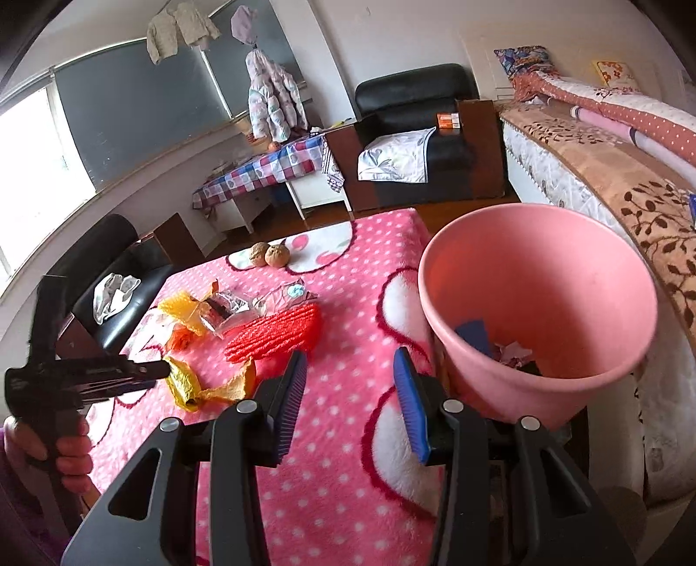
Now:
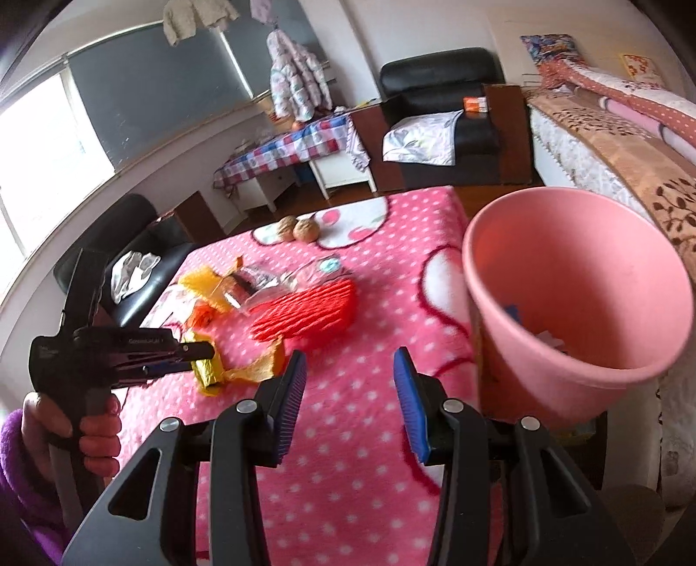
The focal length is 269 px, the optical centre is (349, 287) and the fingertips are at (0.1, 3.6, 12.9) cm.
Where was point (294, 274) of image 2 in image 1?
[264, 299]
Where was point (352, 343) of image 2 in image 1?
[316, 363]
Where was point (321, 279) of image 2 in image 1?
[288, 303]
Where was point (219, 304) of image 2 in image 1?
[196, 328]
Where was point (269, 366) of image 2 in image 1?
[242, 385]
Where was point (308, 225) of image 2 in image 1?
[278, 251]
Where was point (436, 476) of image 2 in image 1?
[393, 482]
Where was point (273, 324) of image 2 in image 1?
[244, 346]
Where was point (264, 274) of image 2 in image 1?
[237, 299]
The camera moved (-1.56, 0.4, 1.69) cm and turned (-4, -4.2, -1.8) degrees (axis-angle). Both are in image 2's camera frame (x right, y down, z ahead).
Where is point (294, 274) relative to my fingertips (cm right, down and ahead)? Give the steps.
In image 1: (264, 299)
Lens distortion: small
With the camera's turn undone = (264, 299) rotated by (4, 4.2, 1.8) degrees = (285, 278)
Shift in x = 285 - 294 = -9 px, too small to triangulate
Depth ≈ 27.7 cm
Right of the camera = (x - centre x) × depth / focal length = (294 - 349) × 27.7 / 269 = -5.7 cm
Down from the camera = (y - centre y) × depth / focal length = (274 - 287) × 27.7 / 269 = -1.3 cm
Offset = (right, down, depth) - fingertips = (-5.7, -1.3, 27.7) - (0.1, 3.6, 12.9) = (-5.8, -4.9, 14.8) cm
Between the fingers? no
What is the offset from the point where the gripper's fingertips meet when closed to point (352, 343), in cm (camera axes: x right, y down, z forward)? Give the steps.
In image 1: (316, 363)
Lens distortion: too large to triangulate
Depth ≈ 21.5 cm
Right of the camera = (x - centre x) × depth / focal length = (352 - 349) × 21.5 / 269 = 0.2 cm
Down from the camera = (y - centre y) × depth / focal length = (343 - 287) × 21.5 / 269 = 4.5 cm
Offset = (right, down, depth) - fingertips = (0.2, 4.5, 21.5) - (0.1, 3.6, 12.9) = (0.1, 0.9, 8.6) cm
Between the fingers? no
